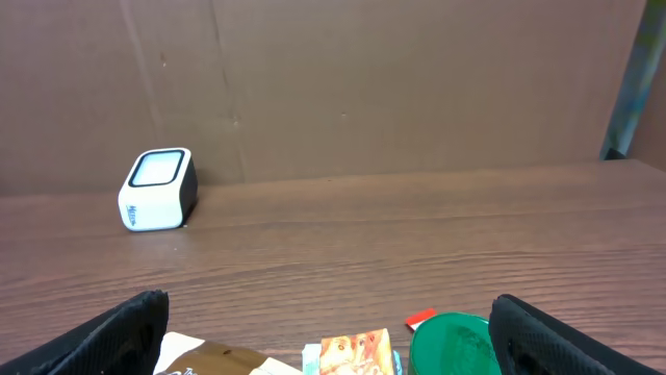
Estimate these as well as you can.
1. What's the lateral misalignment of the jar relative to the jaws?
Right by 7.1 centimeters
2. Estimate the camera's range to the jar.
19.7 centimeters
